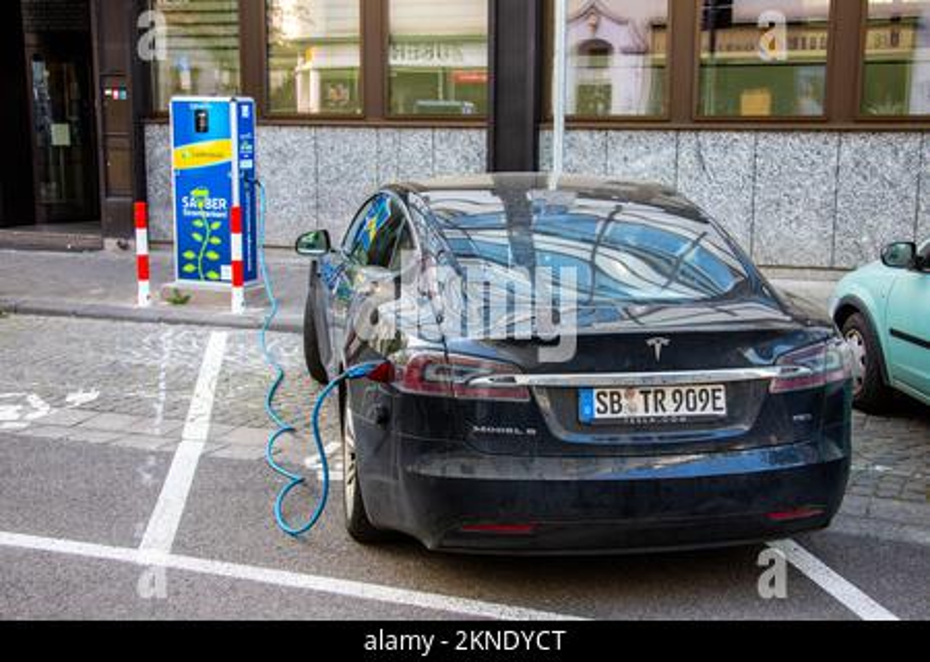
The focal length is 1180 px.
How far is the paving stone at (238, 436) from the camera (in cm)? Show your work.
Opposite edges: (208, 435), (267, 438)
Actual span ≈ 34.3 cm
Span in pixels = √((267 - 208)² + (438 - 435)²) = 59 px
Distance = focal length · actual span / span in pixels = 1180 · 34.3 / 59 = 686.0 cm
